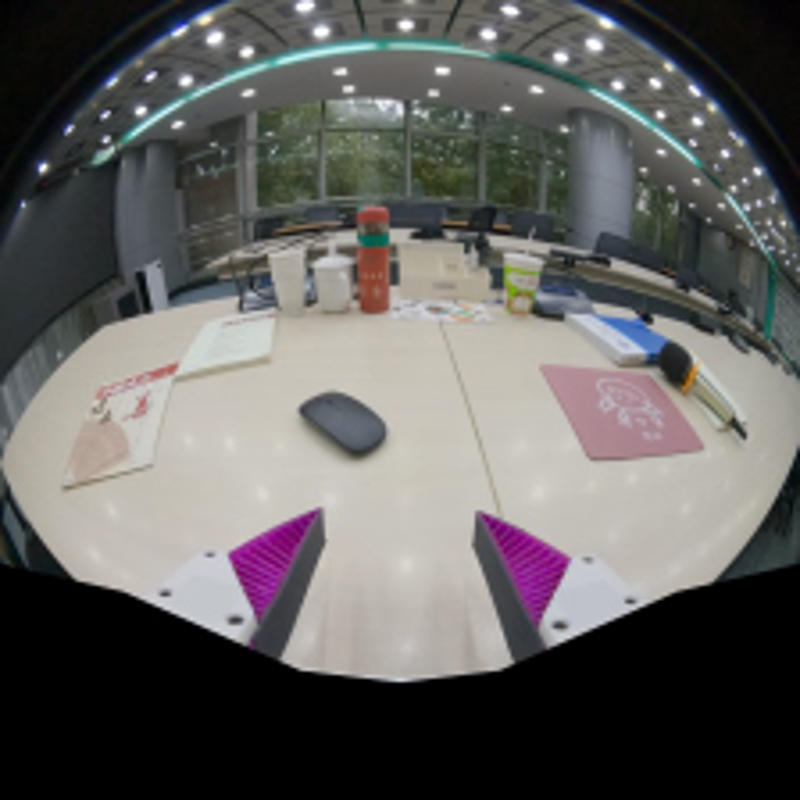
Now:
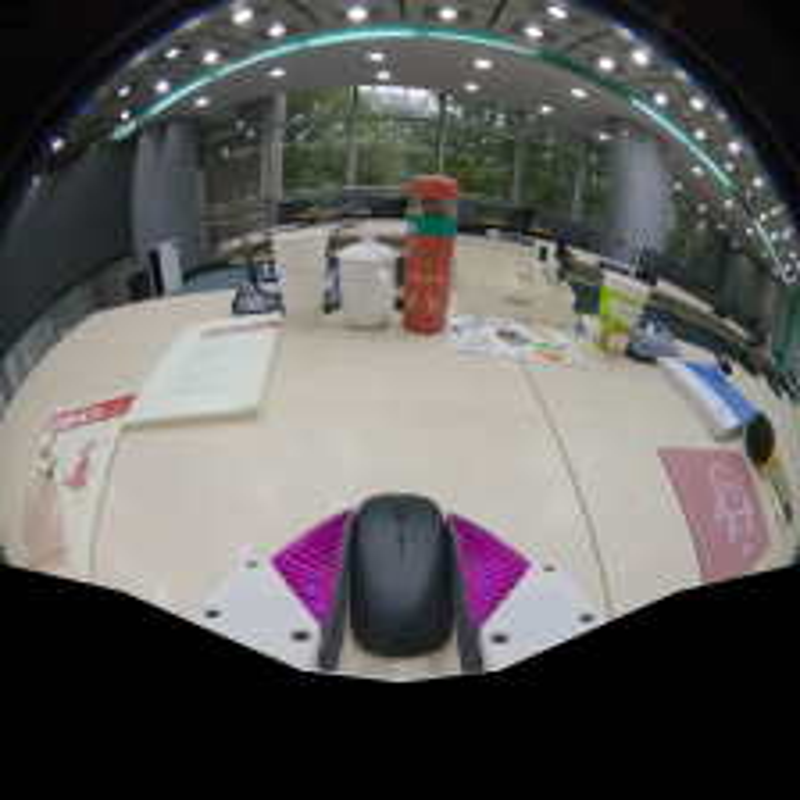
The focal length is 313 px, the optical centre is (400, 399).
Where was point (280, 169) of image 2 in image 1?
[254, 185]
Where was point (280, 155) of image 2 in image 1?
[254, 171]
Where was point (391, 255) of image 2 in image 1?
[347, 263]
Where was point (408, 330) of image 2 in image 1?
[363, 311]
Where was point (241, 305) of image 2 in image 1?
[245, 305]
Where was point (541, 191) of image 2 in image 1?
[510, 187]
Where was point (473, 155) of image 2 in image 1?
[441, 157]
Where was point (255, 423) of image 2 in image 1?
[268, 364]
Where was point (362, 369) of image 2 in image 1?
[332, 334]
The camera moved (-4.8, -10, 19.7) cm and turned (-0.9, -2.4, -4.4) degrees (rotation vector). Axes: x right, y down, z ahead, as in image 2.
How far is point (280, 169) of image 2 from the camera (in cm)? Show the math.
Match in image 1: (254, 185)
Lens distortion: too large to triangulate
Depth by eye ≈ 367.1 cm
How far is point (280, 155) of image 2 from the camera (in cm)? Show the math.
Match in image 1: (254, 171)
Lens distortion: too large to triangulate
Depth by eye ≈ 351.9 cm
